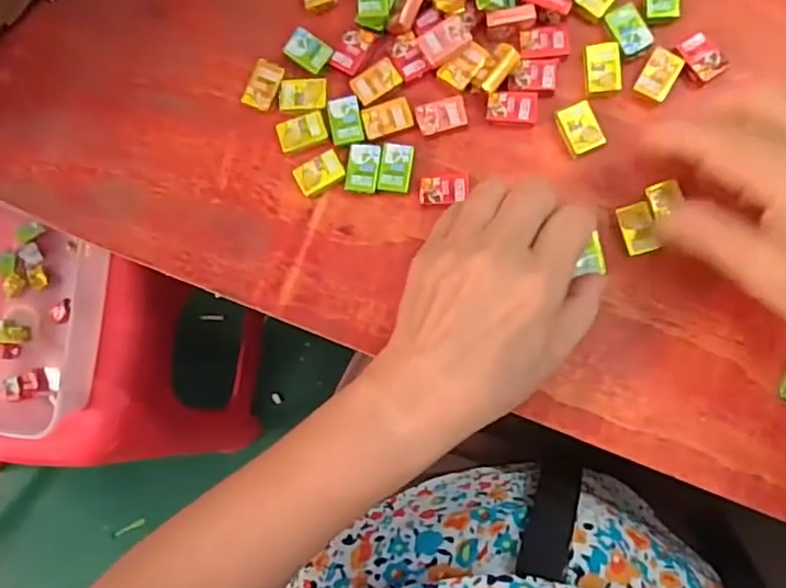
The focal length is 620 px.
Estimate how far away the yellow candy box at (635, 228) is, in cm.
31.5
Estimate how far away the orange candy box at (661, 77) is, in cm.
32.0
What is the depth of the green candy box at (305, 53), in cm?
34.0
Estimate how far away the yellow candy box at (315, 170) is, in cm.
33.5
